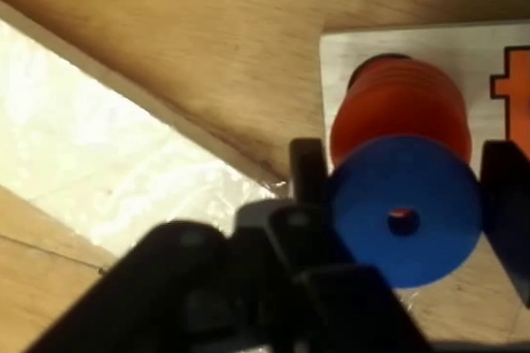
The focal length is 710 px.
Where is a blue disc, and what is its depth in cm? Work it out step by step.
Position in the image: (405, 189)
Edges: (365, 144), (452, 270)
Size in the image = sqrt((452 - 365)^2 + (270 - 144)^2) = 153 px
Physical size: about 3.5 cm
Distance from the camera = focal length * physical size / size in the image = 710 * 3.5 / 153 = 16.2 cm
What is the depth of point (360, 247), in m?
0.164
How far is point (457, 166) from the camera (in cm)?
16.1
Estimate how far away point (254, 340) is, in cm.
12.1
